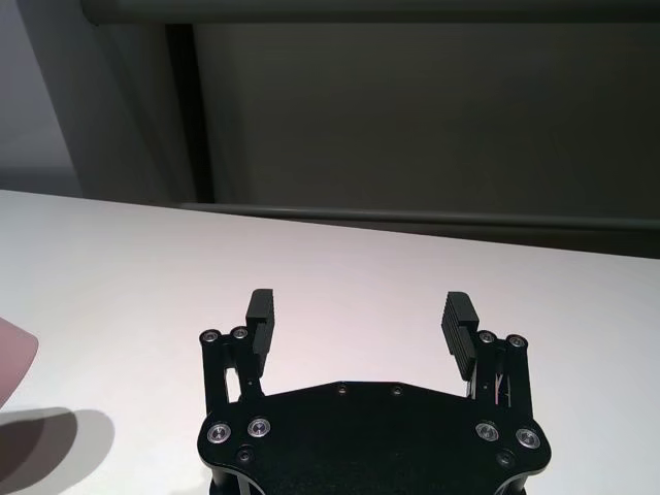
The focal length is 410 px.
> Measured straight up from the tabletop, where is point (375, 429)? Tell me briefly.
Its height is 0.122 metres.
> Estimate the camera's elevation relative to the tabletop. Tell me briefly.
It's 0.214 metres up.
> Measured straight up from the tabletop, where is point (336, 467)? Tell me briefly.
Its height is 0.122 metres.
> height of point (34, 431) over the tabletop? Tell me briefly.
It's 0.000 metres up.
